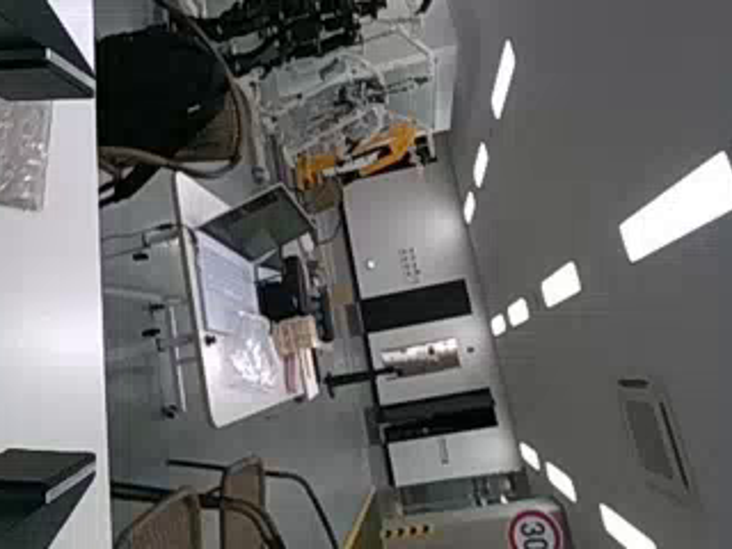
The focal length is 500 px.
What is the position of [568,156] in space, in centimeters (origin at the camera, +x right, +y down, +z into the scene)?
(173.4, -101.6, 438.4)

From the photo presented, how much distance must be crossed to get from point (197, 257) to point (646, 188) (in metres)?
3.032

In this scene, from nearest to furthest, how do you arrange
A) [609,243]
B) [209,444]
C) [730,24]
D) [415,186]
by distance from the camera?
1. [730,24]
2. [209,444]
3. [609,243]
4. [415,186]

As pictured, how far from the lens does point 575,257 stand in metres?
4.740

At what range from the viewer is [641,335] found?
366.5cm

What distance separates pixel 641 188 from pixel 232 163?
2784 millimetres

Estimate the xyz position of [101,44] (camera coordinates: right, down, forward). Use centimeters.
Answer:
(-74.8, -65.2, 134.6)

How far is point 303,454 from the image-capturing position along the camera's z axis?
180.74 inches

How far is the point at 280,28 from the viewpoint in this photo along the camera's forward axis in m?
3.015

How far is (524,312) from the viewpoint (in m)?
6.993

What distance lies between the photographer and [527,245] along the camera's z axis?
6290 millimetres

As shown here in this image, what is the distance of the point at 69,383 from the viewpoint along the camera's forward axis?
19.43 inches

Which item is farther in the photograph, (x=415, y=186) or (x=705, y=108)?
(x=415, y=186)

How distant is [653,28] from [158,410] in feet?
10.601

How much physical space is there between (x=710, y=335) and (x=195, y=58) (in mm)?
2948

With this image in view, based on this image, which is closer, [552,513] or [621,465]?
[621,465]

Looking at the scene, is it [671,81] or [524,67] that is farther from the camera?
[524,67]

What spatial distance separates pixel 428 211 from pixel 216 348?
27.424 ft

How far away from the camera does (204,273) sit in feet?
3.718

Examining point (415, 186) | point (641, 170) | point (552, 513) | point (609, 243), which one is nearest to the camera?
point (641, 170)

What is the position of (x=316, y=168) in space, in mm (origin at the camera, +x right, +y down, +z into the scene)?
(-684, -1461, 6789)

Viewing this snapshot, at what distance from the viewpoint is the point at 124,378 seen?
2.039 meters

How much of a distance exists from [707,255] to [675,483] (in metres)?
1.777
